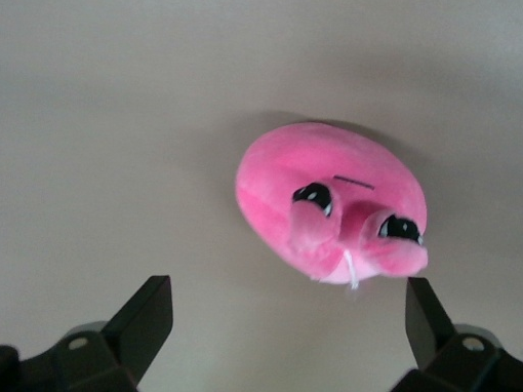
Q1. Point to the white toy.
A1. No white toy in this image.

